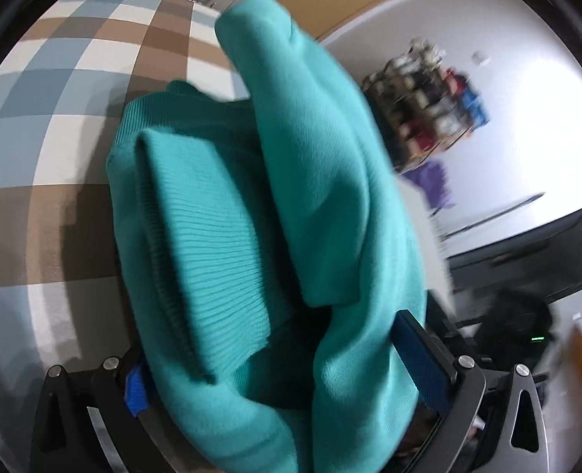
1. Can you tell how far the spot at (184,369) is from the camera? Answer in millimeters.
Approximately 69mm.
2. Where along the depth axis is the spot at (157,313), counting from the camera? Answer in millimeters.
Roughly 73mm.
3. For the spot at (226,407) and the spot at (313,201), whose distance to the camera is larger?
I'd go with the spot at (313,201).
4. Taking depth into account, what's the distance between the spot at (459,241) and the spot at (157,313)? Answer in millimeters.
Around 1556mm.
